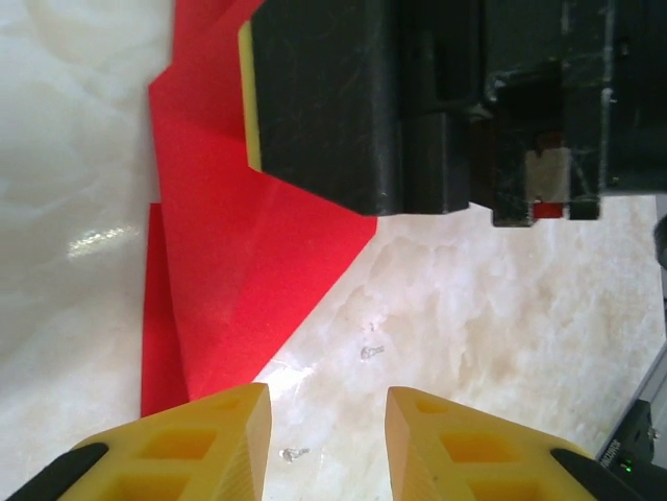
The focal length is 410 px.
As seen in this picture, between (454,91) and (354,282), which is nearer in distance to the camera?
(454,91)

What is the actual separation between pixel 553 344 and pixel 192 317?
0.898ft

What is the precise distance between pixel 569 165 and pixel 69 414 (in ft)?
0.450

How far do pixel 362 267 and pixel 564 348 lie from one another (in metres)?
0.223

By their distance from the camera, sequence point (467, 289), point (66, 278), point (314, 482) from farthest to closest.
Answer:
point (467, 289) → point (314, 482) → point (66, 278)

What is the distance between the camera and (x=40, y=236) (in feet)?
0.361

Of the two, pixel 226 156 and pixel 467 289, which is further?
pixel 467 289

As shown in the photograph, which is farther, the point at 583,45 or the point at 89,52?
the point at 89,52

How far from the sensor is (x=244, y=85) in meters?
0.082

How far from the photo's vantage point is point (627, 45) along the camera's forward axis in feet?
0.216

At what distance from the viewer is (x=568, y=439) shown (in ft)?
1.065

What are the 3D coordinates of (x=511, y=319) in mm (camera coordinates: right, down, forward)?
(118, 42, 261)

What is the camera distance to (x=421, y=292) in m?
0.207

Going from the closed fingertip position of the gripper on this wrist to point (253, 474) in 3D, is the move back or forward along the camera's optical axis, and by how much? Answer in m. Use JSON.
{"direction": "back", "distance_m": 0.017}

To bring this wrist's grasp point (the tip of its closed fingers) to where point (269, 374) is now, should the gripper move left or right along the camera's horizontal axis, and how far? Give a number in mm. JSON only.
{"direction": "left", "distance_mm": 22}

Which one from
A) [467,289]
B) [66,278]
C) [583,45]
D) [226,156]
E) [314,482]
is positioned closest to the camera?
[583,45]

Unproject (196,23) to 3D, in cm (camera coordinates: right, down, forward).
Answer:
(-4.2, -7.5, 13.2)

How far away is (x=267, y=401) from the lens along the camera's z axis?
3.46 inches

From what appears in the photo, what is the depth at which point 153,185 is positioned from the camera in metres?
0.127

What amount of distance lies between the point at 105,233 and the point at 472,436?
4.30 inches

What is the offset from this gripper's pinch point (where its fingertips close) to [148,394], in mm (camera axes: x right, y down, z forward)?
(-57, 10, 34)

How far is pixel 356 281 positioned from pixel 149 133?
0.328ft

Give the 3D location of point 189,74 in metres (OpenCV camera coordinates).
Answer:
(-0.043, -0.056, 0.127)

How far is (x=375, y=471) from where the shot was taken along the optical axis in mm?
191

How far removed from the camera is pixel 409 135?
7.5 cm

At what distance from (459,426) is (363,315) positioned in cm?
11.2

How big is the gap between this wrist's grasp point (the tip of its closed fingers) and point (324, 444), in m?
0.090
